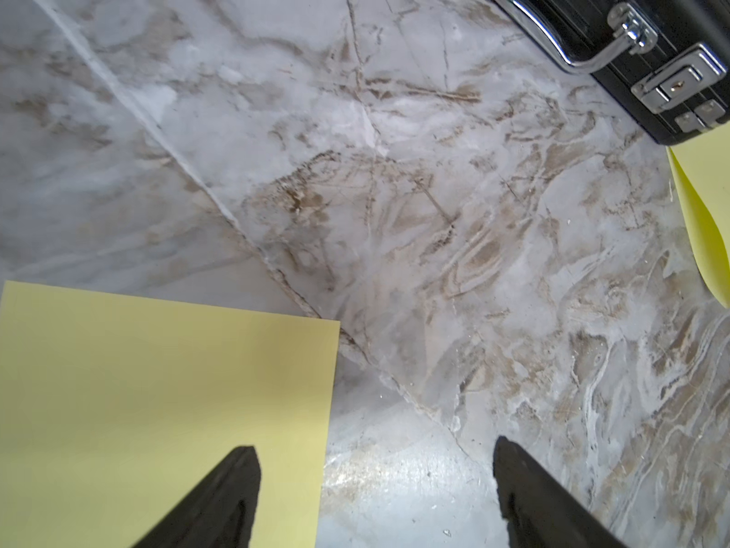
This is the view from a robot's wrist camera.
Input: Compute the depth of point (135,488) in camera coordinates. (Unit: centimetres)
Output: 13.6 cm.
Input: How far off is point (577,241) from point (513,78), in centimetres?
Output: 11.4 cm.
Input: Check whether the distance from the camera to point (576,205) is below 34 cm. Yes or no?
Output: Yes.
